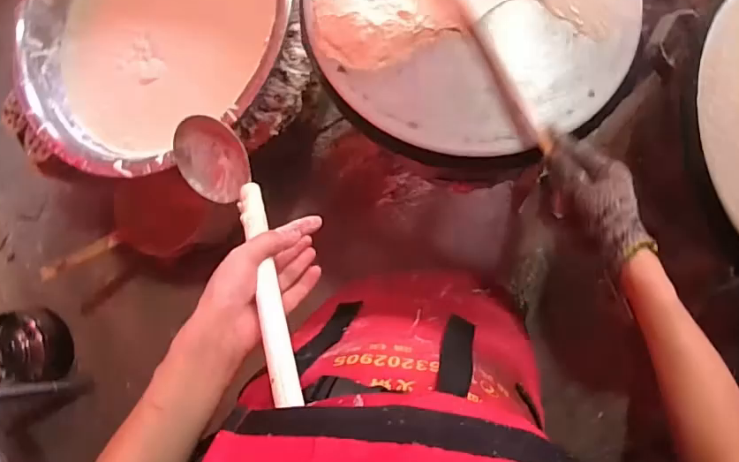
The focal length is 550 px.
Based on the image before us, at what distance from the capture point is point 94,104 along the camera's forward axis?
84.6 centimetres

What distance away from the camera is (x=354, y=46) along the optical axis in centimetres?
54.2

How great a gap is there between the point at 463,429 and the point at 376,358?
179 millimetres

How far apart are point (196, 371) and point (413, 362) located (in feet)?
0.613

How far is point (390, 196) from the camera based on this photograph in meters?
1.360

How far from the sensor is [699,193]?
1.756 ft

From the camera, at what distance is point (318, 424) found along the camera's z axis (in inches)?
11.47

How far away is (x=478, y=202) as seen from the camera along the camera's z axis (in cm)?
133.3

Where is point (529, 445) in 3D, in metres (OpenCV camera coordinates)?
(0.093, 0.130, 0.297)

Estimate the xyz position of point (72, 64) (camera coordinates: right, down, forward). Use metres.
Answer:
(-0.552, -0.290, 0.861)

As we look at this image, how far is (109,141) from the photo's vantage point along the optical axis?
32.47 inches

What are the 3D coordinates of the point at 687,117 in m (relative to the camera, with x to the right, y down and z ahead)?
(0.354, -0.114, 0.520)

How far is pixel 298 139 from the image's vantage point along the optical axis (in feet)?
4.519

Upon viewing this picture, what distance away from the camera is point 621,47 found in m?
0.510
